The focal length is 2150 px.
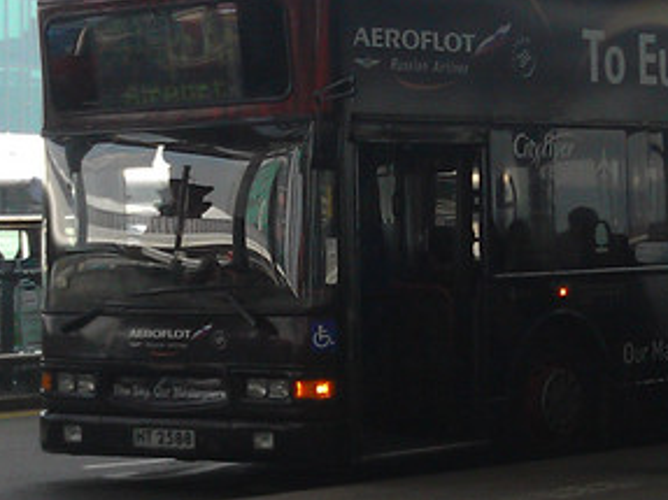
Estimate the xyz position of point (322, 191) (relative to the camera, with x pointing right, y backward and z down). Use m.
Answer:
(-0.07, -13.21, -0.36)

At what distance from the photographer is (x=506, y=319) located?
48.3 feet

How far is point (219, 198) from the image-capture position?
13.4 meters

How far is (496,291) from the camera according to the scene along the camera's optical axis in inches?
578

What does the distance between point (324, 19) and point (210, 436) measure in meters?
2.73

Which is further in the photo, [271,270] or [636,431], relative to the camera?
[636,431]

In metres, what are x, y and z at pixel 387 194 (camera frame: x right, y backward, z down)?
(0.35, -13.94, -0.36)

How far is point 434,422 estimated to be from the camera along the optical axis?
47.0ft

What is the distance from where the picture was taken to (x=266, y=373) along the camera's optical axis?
13.4 m

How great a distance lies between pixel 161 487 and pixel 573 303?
10.5 ft

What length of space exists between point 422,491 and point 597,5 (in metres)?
3.88

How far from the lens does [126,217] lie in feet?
45.3

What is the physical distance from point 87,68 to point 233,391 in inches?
94.3

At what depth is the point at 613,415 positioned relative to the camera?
51.3 ft

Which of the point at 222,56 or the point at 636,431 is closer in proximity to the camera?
the point at 222,56

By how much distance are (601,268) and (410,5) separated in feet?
9.21

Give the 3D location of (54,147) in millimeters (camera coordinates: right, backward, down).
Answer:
(-1851, -14247, -679)

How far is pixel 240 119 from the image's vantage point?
13.4 metres

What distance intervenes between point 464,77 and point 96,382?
3168 mm

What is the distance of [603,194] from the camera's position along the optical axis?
1552 centimetres
